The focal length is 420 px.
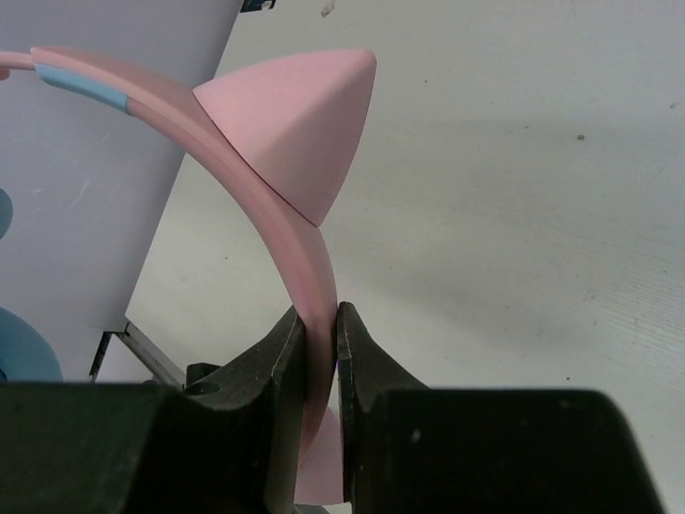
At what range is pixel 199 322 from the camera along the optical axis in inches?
27.99

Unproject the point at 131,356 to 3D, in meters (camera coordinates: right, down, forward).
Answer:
(-0.414, 0.181, 0.814)

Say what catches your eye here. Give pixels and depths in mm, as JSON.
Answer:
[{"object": "headband", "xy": [280, 220], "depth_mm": 110}]

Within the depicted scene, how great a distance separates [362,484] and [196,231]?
2.530 ft

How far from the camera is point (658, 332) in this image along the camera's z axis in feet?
1.12

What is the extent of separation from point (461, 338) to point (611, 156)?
22.5 cm

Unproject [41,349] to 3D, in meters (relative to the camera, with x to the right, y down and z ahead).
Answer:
(-0.130, 0.037, 0.179)

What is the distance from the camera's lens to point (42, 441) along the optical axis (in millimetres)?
32

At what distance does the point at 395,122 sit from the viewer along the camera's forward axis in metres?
0.55

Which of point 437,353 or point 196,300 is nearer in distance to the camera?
point 437,353

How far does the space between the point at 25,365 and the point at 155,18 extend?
2.652 feet

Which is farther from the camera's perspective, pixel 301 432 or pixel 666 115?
pixel 666 115

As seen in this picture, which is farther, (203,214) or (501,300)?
(203,214)

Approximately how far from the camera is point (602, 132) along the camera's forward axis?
0.40 m

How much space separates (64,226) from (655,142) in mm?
885

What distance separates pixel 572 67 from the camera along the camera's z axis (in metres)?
0.43

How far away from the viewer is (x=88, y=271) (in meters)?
0.82

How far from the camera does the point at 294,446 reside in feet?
0.34
